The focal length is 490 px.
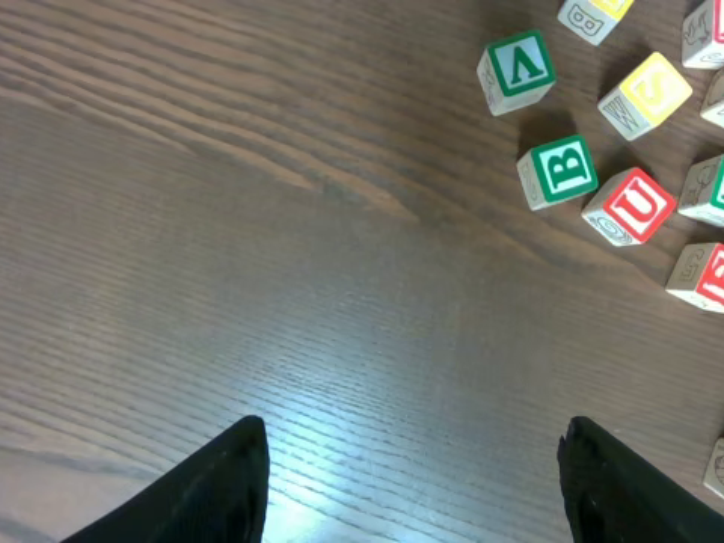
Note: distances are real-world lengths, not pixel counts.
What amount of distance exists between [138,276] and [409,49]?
8.00 inches

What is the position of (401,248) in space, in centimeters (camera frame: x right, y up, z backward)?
(2.4, 1.3, -28.2)

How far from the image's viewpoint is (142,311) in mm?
291

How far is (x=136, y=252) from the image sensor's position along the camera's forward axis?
0.29m

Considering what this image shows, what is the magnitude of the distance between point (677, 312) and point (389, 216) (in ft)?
0.59

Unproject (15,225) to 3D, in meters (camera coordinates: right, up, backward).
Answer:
(-0.195, 0.026, -0.296)

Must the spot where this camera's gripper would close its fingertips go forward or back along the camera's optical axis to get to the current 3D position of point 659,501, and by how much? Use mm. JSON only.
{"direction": "back", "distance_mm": 36}

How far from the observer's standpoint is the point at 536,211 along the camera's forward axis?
277 mm

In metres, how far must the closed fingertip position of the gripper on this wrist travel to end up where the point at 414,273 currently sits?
0.19

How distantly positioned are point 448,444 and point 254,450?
0.700ft

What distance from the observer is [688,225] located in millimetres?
270

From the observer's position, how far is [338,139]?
0.28m

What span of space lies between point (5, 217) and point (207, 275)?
119mm

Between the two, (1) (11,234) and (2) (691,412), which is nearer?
(2) (691,412)

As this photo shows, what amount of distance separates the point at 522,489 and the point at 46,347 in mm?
285

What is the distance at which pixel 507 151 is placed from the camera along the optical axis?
27.8 centimetres

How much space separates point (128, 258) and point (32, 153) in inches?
3.20

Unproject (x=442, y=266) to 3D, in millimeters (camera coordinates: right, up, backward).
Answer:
(47, 3, -280)

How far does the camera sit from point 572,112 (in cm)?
27.5

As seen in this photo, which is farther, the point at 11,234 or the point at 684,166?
the point at 11,234

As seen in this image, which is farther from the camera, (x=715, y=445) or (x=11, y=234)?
(x=11, y=234)

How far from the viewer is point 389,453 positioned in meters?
0.28

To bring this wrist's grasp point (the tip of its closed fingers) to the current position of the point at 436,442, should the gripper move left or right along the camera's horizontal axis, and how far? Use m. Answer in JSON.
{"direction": "right", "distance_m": 0.035}

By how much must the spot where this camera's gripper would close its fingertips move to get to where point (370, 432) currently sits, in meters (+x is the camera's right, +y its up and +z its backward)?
(-0.003, -0.059, -0.188)

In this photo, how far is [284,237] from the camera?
11.27 inches
